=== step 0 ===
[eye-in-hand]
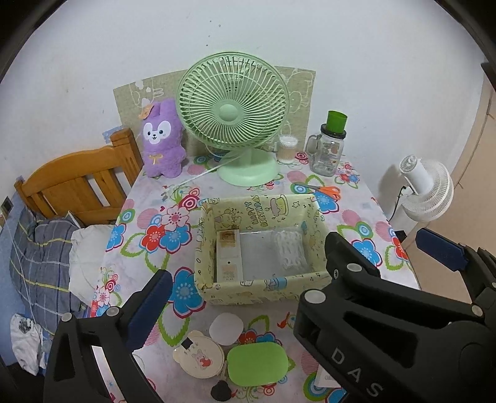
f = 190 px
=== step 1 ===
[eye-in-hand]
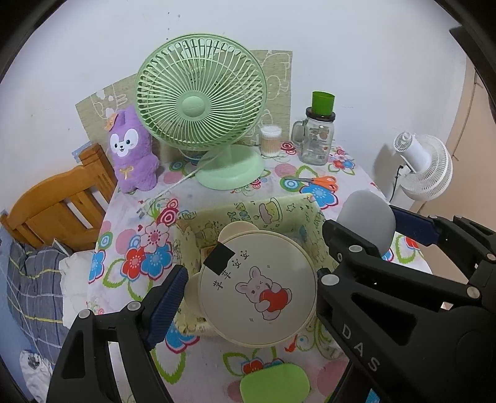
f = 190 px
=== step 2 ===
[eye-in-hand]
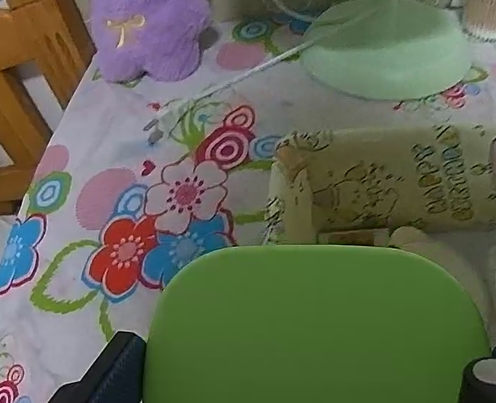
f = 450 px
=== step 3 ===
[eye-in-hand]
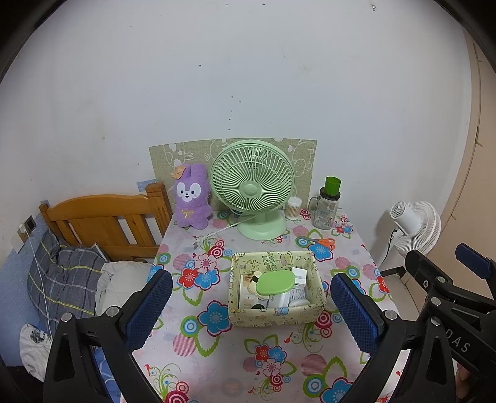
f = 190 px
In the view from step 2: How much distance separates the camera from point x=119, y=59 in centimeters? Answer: Roughly 44.2 centimetres.
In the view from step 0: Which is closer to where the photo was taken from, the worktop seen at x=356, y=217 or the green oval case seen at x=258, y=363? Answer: The green oval case.
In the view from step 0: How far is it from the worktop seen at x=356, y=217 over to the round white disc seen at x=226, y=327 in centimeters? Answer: Roughly 38.2 centimetres.
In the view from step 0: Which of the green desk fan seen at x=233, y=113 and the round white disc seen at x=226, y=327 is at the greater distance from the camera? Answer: The green desk fan.
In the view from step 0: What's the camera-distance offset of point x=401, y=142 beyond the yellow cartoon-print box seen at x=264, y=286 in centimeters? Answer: Roughly 36.1 centimetres.
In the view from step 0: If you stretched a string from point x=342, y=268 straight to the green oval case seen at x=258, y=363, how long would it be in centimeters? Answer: Roughly 24.6 centimetres.
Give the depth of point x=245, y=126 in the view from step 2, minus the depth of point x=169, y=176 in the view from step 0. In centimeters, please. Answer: -12.1 centimetres.
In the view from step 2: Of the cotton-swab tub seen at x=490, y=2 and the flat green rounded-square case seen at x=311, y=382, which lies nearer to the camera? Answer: The flat green rounded-square case.
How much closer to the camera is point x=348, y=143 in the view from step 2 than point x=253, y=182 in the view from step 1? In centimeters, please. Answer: 20.9 centimetres.
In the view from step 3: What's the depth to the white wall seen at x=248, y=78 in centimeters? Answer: Roughly 47.2 centimetres.
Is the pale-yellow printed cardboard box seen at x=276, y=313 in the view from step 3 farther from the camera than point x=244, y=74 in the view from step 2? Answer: No.
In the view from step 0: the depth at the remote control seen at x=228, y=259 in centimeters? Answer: Roughly 32.2 centimetres.
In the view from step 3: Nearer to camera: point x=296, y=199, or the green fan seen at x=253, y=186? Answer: The green fan seen at x=253, y=186.
